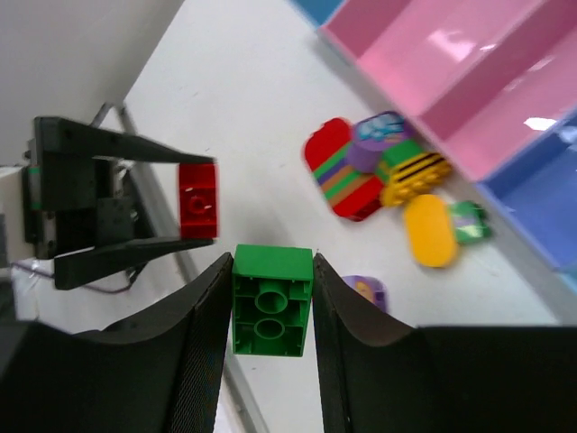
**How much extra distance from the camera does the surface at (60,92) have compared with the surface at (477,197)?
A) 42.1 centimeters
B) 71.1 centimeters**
A

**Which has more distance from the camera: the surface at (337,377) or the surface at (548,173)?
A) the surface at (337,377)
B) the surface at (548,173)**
B

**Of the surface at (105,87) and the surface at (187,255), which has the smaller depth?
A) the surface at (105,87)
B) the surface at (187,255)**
B

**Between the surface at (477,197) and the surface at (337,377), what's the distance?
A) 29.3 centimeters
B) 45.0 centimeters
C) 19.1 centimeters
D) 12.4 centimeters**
A

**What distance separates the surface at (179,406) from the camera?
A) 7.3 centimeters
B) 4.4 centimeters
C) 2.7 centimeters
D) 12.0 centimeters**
A

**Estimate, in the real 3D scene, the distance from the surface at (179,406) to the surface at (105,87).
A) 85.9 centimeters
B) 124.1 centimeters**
A

